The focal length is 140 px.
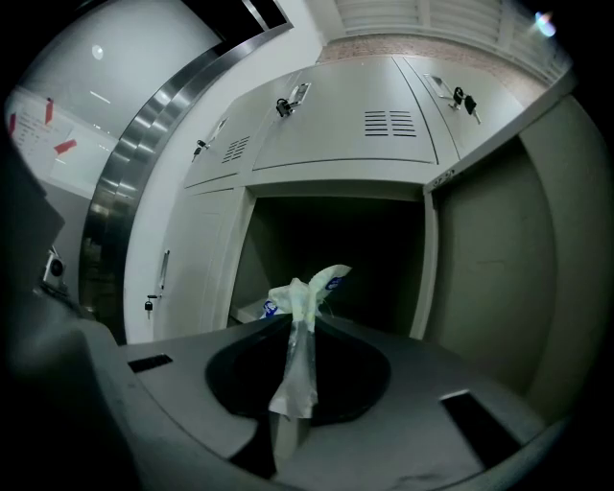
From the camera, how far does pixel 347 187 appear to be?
0.16 metres

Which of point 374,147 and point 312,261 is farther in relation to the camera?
point 312,261

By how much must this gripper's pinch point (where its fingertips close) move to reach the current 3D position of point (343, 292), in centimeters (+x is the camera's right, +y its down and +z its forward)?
(13.8, 11.3, 36.9)

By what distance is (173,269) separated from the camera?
268 millimetres

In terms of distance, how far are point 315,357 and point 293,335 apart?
0.082 feet

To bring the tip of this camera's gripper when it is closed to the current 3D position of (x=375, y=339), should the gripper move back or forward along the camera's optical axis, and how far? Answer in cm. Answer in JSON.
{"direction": "back", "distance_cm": 4.6}

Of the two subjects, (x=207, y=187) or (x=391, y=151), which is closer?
(x=391, y=151)

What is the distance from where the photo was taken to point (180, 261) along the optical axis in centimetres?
25.8

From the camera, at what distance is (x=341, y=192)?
0.562 feet

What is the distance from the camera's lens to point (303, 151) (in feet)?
0.61

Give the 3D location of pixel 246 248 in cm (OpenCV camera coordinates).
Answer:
(-11.7, 1.0, 27.3)

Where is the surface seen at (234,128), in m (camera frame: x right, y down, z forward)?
(-0.189, -0.306, 0.302)

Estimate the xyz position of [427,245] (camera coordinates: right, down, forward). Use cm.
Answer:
(11.1, 0.1, 11.0)

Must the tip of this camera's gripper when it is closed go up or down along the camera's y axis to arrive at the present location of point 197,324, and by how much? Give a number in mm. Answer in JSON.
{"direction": "down", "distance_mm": 90}

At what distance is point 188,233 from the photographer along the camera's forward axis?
10.43 inches

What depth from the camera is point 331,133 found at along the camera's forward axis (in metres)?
0.18

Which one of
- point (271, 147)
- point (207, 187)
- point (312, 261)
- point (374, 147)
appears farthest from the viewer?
point (312, 261)

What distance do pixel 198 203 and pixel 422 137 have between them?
41.5cm

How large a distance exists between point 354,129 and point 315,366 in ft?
0.89

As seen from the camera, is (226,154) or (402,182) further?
(226,154)

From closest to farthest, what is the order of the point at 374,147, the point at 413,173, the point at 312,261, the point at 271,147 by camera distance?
the point at 413,173 < the point at 374,147 < the point at 271,147 < the point at 312,261

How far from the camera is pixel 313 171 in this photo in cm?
17.3

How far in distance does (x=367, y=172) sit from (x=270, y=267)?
0.30 m

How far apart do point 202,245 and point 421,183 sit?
33.3 centimetres

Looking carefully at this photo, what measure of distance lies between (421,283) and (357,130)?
20.0 cm

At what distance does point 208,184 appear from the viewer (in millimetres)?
274

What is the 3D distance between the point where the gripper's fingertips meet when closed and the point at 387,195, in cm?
15.4
